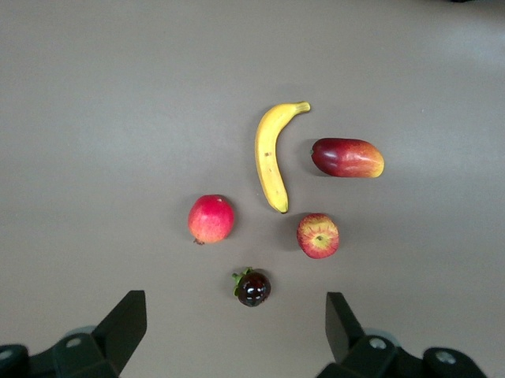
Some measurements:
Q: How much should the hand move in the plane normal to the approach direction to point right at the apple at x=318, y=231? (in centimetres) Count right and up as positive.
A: [11.1, -3.0]
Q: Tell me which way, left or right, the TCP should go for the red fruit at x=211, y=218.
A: left
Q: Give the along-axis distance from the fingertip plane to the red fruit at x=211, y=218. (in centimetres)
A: 32.5
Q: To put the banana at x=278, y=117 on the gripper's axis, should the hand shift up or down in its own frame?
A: up
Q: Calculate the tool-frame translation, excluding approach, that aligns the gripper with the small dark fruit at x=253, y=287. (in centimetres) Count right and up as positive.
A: [0.7, -13.2]
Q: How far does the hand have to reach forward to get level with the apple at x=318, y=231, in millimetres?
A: 325
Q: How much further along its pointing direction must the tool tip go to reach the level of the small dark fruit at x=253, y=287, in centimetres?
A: 34.8
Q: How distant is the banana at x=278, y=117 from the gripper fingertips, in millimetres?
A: 386
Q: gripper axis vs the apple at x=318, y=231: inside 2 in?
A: no
